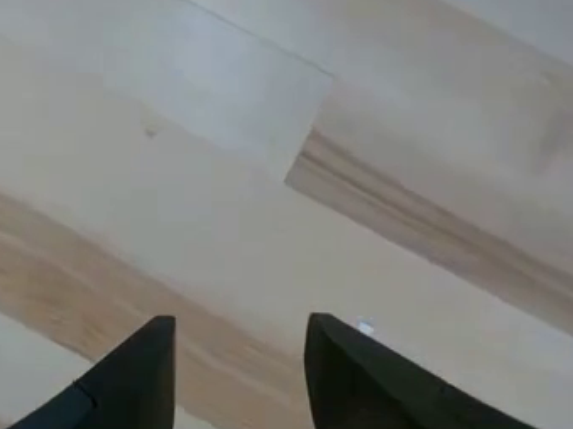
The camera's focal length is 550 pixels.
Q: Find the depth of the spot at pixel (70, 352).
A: 18.9 centimetres.
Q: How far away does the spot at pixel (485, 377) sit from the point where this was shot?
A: 21.4 centimetres.
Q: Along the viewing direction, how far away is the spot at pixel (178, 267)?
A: 19.8 centimetres.
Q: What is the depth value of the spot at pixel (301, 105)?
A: 20.9 centimetres.
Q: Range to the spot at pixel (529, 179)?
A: 22.1 centimetres.
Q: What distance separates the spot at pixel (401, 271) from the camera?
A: 21.1 centimetres.
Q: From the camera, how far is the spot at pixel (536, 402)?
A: 21.6 centimetres.
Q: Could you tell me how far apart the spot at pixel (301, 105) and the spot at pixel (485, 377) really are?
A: 12.1 centimetres.
